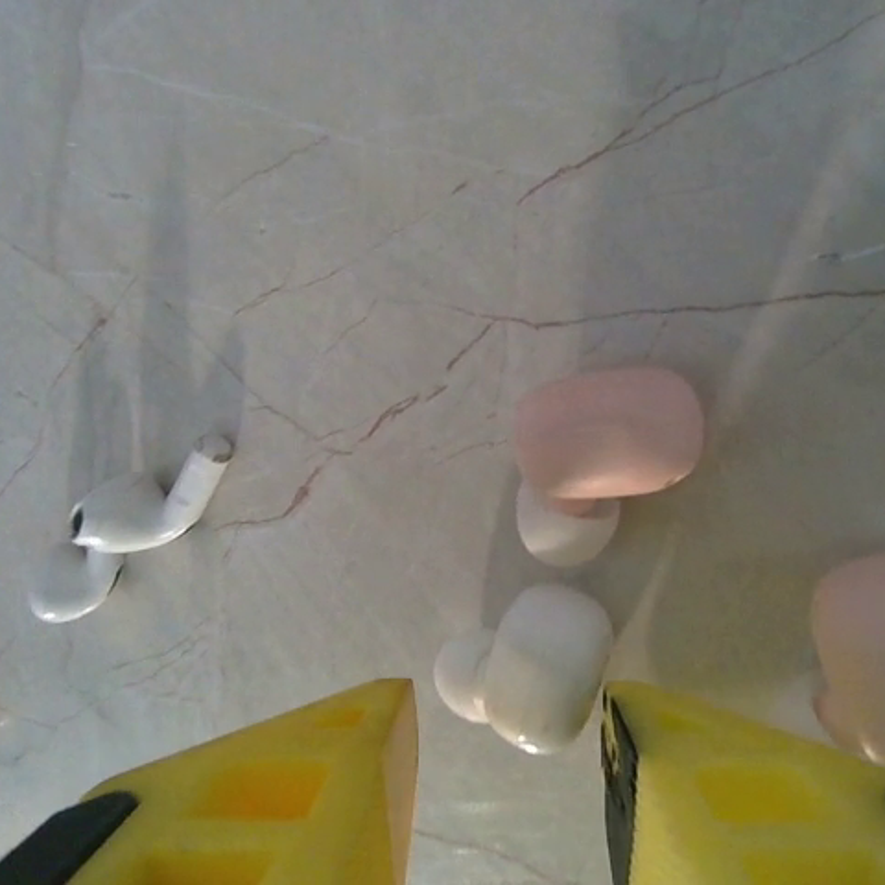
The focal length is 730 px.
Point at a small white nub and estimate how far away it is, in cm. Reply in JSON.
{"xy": [461, 673], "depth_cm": 10.1}
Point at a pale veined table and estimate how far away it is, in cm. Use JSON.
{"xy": [472, 185], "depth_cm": 9.2}
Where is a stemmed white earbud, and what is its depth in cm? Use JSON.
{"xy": [141, 519], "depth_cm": 12.6}
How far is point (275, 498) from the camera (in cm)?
12.1
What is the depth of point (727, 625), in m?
0.087
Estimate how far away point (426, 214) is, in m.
0.096
